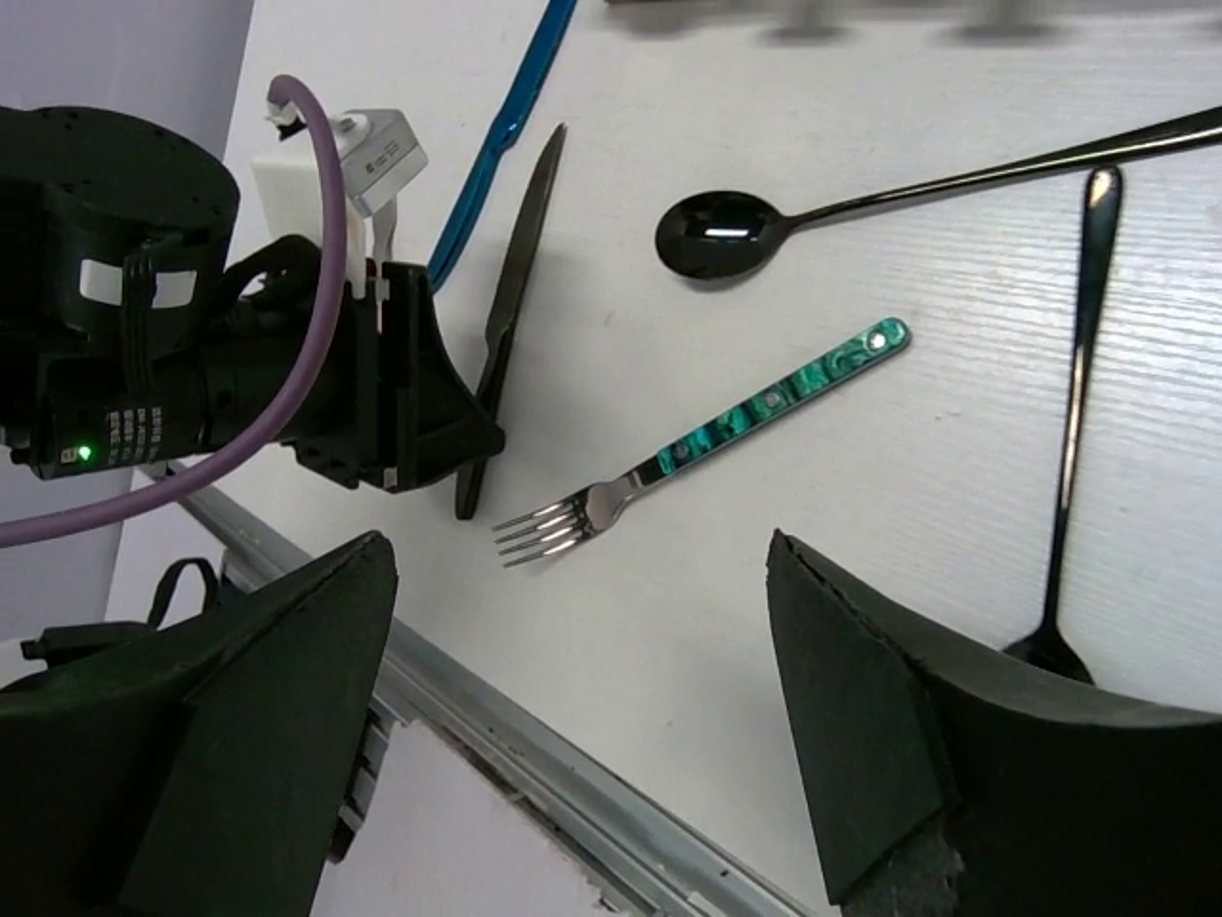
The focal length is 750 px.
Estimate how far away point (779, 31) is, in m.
0.32
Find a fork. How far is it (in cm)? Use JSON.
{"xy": [545, 533], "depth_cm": 38.4}
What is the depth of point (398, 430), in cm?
32.2
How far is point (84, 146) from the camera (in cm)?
20.7
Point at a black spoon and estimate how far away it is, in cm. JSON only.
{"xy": [718, 234], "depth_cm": 31.2}
